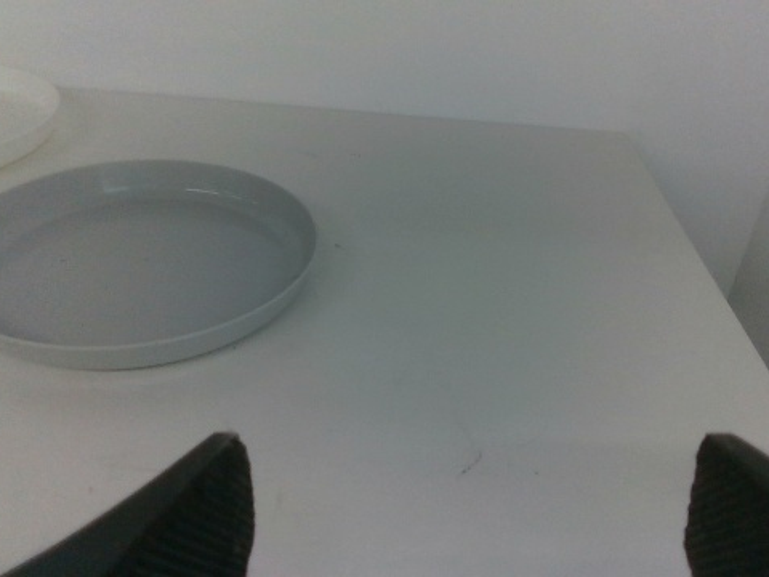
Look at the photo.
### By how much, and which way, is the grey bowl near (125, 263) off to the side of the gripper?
left 17.8 centimetres

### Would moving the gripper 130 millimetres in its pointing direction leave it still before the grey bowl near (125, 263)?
yes

